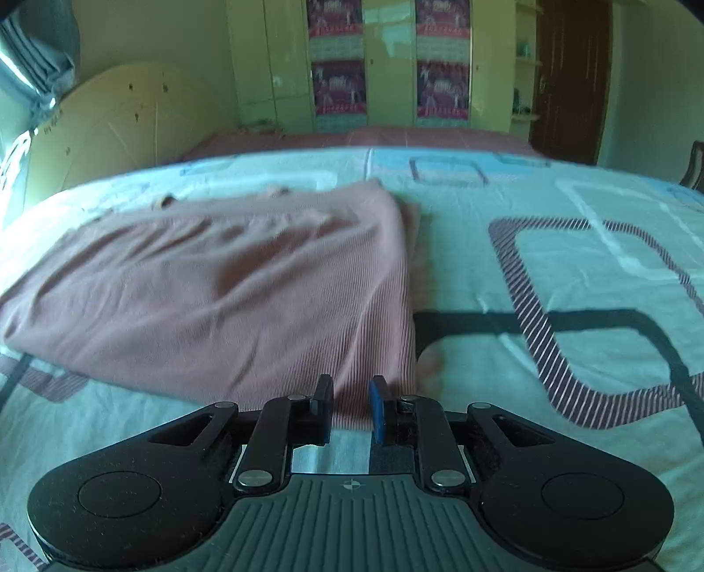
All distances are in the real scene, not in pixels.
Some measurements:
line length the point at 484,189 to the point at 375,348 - 30 cm
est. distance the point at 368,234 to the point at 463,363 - 15 cm
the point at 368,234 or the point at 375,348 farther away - the point at 368,234
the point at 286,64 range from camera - 191 cm
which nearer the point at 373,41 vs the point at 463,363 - the point at 463,363
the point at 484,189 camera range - 38 cm
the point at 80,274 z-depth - 27 cm
